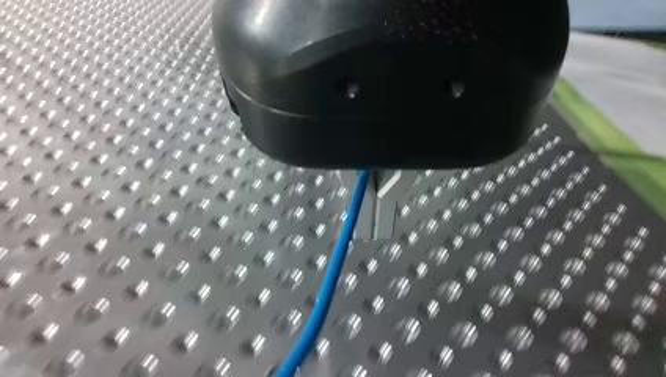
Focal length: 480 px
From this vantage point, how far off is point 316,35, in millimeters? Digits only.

74

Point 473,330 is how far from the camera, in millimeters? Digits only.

164

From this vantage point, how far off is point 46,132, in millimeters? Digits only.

234

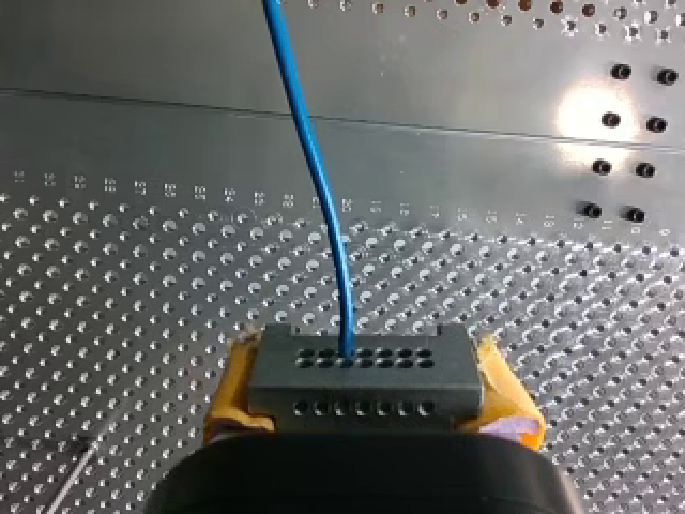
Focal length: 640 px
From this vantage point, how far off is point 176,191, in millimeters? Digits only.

439

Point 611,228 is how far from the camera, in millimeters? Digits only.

443

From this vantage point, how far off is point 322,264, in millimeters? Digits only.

453

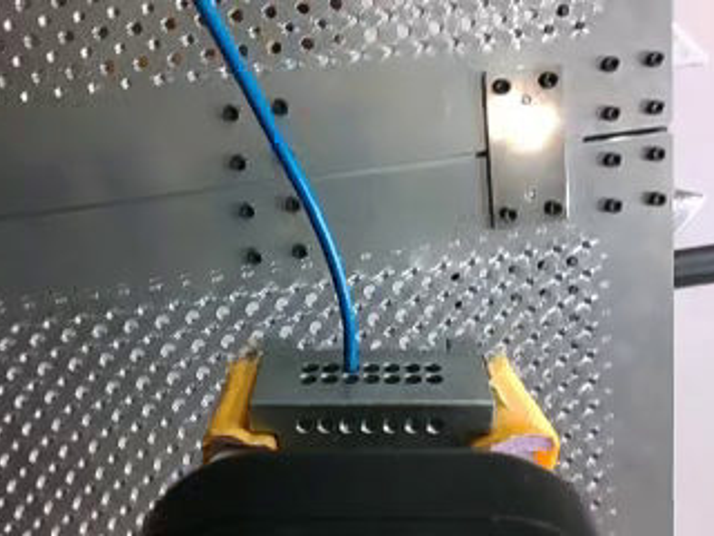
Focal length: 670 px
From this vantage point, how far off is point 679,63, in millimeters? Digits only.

453

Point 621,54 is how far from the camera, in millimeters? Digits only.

433

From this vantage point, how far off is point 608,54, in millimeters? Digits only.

432

